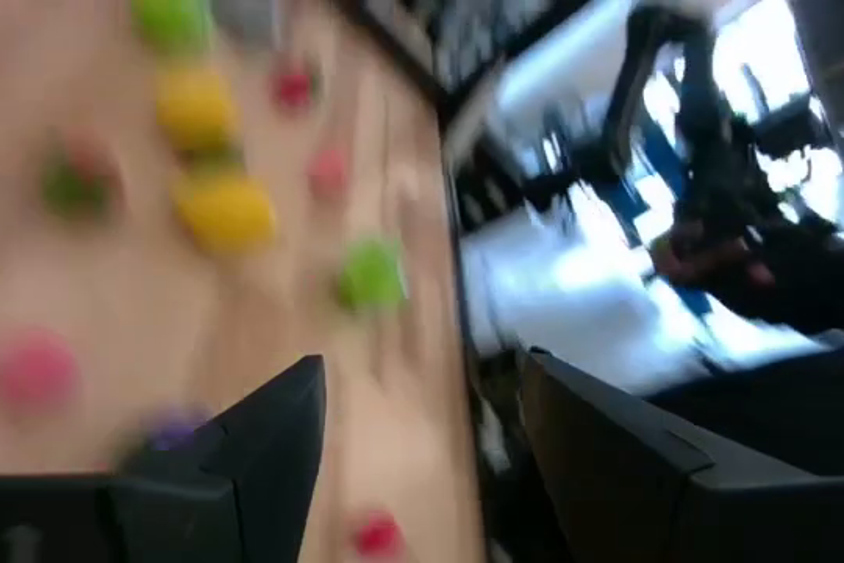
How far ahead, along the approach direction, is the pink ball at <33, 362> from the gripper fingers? approx. 7.2 centimeters
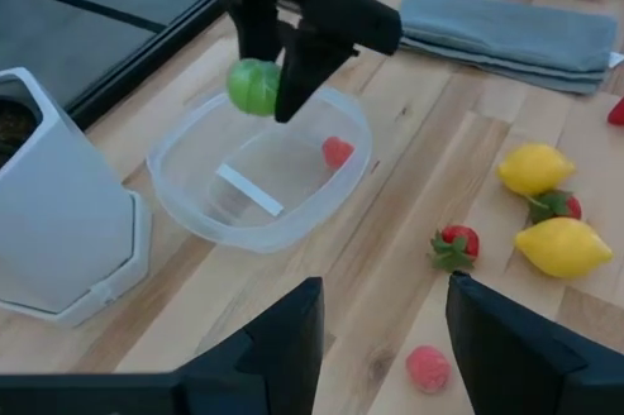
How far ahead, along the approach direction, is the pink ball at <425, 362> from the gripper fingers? approx. 12.2 centimeters
